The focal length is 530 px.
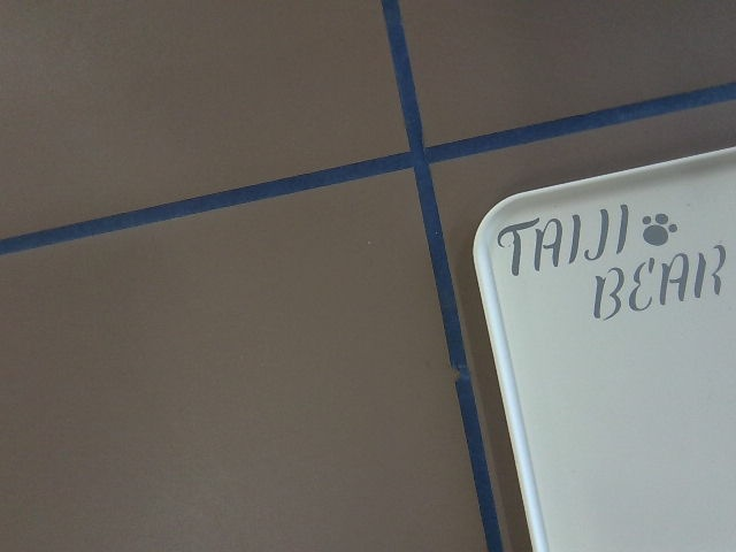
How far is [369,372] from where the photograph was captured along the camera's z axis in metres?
0.340

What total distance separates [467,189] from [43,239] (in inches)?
10.81

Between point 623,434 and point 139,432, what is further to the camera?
point 139,432

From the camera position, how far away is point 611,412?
1.073ft

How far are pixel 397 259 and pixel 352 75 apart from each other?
11.5cm

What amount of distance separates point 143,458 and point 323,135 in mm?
243

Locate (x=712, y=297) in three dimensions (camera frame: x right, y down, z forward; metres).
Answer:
(0.204, 0.011, 0.317)

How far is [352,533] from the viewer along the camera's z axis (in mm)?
349

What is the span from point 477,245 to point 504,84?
0.320ft

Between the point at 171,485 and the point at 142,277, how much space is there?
0.140m

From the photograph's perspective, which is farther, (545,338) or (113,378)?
(113,378)

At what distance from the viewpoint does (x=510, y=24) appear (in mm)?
315

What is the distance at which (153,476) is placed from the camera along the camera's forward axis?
356 mm

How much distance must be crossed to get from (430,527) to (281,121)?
275 mm

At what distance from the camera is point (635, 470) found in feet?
1.077

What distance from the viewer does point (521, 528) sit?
340mm

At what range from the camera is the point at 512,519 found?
340 mm

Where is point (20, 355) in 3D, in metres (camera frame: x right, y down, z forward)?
(-0.233, 0.051, 0.356)

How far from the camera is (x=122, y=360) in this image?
35.1cm

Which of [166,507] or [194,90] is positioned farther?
[166,507]

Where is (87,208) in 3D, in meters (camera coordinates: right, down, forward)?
(-0.181, -0.045, 0.344)
